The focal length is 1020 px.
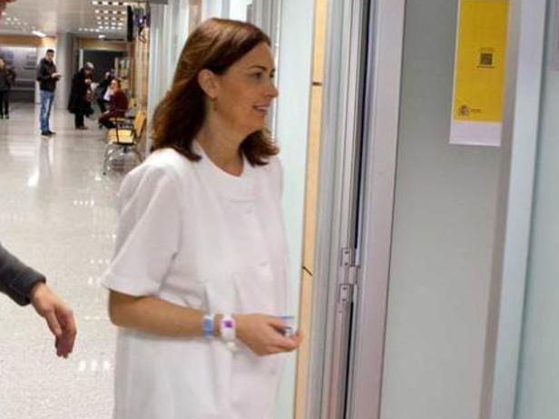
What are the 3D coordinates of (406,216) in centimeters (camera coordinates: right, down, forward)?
(35, 2, 281)

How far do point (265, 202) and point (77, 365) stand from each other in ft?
11.4

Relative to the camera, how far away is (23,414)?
4.58m

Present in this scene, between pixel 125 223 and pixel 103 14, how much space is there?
2881 cm

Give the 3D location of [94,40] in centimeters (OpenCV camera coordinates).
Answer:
(-962, -882, 5257)

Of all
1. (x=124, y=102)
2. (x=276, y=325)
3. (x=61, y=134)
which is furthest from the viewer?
(x=61, y=134)

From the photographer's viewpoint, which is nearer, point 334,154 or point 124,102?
point 334,154

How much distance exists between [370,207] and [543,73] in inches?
58.2

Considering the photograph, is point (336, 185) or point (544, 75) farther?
point (336, 185)

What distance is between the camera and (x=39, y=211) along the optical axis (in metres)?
10.7

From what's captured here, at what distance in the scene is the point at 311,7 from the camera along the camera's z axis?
332cm

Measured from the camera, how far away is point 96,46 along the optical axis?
5217 centimetres

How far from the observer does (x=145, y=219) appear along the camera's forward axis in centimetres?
204

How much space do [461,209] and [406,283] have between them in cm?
25

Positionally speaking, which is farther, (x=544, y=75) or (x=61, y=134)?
(x=61, y=134)

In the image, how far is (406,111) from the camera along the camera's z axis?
9.11ft

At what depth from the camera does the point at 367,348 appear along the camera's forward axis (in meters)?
2.86

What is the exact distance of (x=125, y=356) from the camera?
7.04ft

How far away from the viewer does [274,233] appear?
2162 millimetres

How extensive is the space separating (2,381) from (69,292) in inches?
79.7

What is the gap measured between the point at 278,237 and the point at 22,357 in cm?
363

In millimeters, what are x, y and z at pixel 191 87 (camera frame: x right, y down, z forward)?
(-191, -263, 2186)

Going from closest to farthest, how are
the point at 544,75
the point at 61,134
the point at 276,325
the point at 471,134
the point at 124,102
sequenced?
the point at 544,75, the point at 276,325, the point at 471,134, the point at 124,102, the point at 61,134
